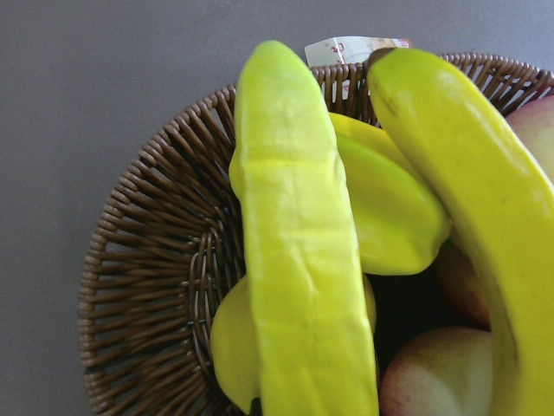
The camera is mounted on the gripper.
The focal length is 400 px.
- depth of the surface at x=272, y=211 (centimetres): 10.0
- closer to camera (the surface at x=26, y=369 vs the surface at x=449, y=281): surface at x=449, y=281
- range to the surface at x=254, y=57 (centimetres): 12.2
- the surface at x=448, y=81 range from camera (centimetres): 10.9
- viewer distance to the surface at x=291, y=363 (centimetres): 9.5
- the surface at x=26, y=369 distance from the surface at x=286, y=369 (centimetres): 17.0
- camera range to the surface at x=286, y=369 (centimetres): 9.5
